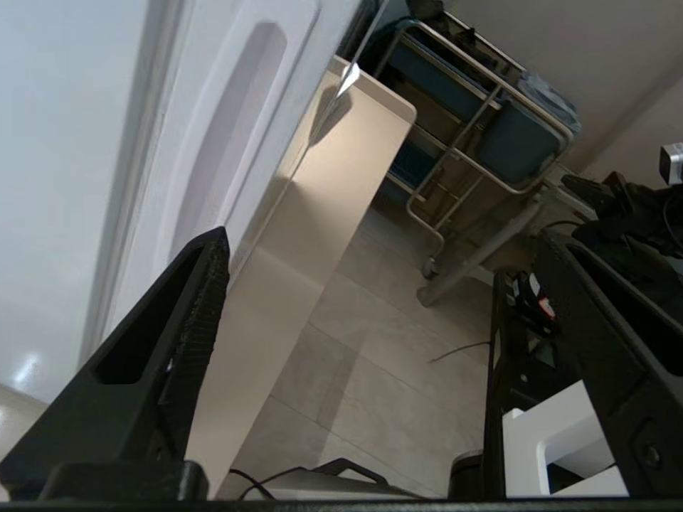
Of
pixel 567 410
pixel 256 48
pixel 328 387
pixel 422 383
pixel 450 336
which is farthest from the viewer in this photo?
pixel 450 336

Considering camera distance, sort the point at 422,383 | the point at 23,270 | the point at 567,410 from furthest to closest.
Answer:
the point at 422,383, the point at 567,410, the point at 23,270

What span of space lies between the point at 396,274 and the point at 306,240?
1704 millimetres

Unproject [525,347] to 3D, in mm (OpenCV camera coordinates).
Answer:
(283, 141, 715)

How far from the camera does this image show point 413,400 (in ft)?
5.980

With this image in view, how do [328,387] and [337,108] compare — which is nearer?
[337,108]

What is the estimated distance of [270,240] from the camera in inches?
20.80

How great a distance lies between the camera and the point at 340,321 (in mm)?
1859

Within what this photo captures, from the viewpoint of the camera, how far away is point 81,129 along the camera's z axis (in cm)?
18.8

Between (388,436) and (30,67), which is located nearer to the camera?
(30,67)

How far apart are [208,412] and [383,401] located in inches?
57.59

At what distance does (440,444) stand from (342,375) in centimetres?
47.3

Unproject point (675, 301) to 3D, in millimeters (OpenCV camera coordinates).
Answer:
(498, 67, 686)

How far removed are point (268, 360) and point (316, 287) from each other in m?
0.115

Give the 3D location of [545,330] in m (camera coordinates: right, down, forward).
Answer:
(0.322, 0.118, 0.733)

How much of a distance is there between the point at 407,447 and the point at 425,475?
0.364 ft

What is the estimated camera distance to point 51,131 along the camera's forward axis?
191 mm

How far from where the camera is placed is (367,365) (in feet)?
5.918

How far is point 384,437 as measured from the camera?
5.409 feet

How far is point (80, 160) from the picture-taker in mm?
198

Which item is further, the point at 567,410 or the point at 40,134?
the point at 567,410

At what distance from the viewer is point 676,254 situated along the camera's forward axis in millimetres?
691

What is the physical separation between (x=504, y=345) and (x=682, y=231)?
30.5cm
